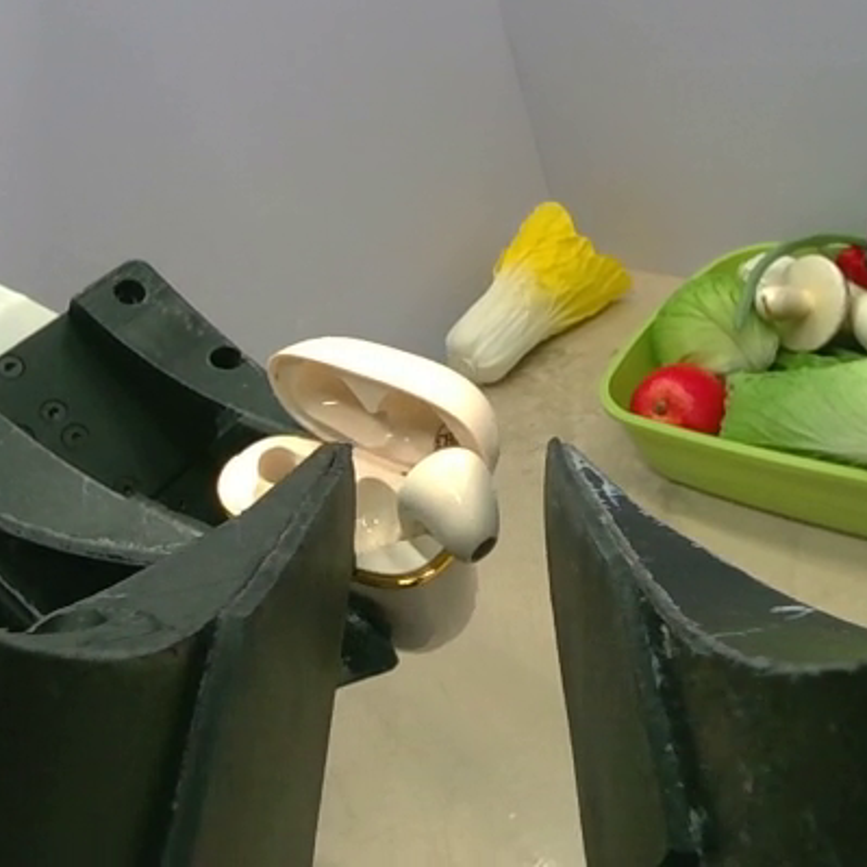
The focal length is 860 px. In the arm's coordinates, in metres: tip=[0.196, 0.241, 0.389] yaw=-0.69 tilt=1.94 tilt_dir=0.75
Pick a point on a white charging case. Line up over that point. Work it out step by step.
White charging case: pixel (398, 405)
Where the gripper would land: (443, 461)
Gap right in the picture ≈ -0.006 m
Gap up in the picture ≈ 0.012 m
Picture right, in the arm's axes = (cos(yaw), sin(yaw)) = (cos(-0.69), sin(-0.69)) = (0.771, -0.637)
Picture up, in the arm's axes = (-sin(yaw), cos(yaw)) = (0.637, 0.771)
Move = gap right · picture right + gap up · picture up = -0.006 · (0.771, -0.637) + 0.012 · (0.637, 0.771) = (0.003, 0.013) m
Goal = tip + move = (0.196, 0.241) + (0.003, 0.013) = (0.199, 0.254) m
Distance to move = √(0.003² + 0.013²) = 0.013 m
Lined up before the move (within 0.02 m)? 0.013 < 0.02, so yes
